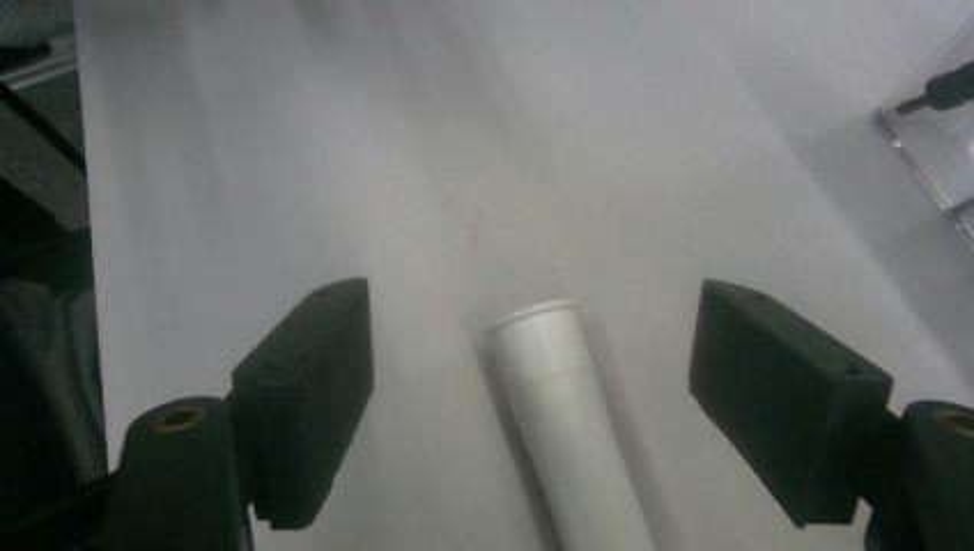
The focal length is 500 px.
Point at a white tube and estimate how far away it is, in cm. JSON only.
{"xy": [550, 375], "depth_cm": 12.3}
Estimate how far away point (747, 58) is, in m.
0.18
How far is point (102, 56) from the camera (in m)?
0.20
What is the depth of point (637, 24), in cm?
18.9
